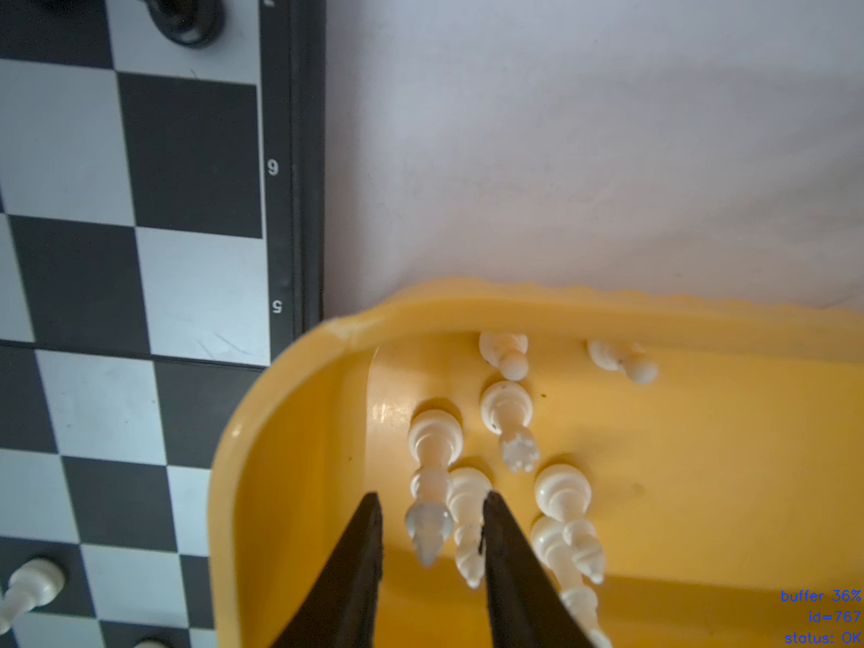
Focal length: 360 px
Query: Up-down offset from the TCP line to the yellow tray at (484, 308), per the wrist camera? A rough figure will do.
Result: Move 6 centimetres up.
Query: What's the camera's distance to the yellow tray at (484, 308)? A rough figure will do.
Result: 6 centimetres.
